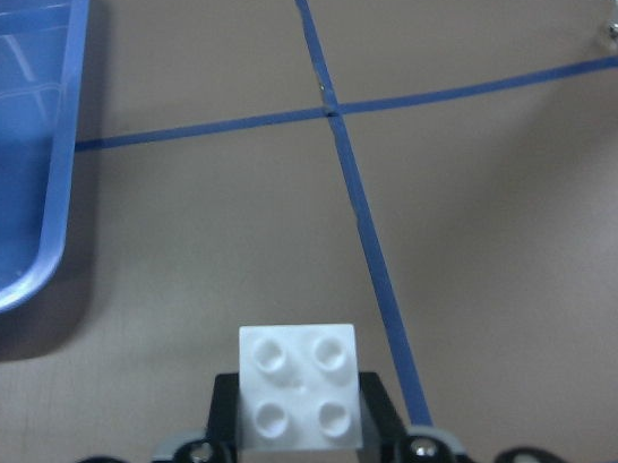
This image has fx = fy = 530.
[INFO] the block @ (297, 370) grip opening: 31 mm.
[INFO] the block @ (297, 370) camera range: 140 mm.
